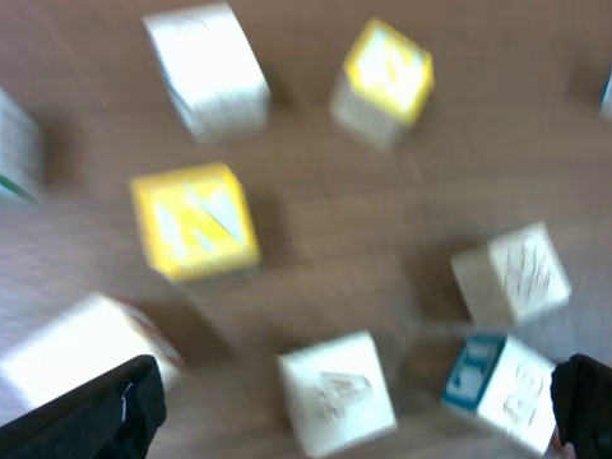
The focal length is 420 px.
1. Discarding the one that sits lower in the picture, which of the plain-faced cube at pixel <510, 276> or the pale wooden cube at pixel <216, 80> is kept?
The pale wooden cube
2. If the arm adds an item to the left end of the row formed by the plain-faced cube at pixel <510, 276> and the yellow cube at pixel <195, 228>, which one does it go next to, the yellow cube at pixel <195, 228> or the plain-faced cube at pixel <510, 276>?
The yellow cube
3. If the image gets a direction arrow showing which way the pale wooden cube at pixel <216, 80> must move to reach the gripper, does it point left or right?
Right
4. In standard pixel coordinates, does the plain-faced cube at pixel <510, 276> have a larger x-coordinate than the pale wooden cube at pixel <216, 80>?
Yes
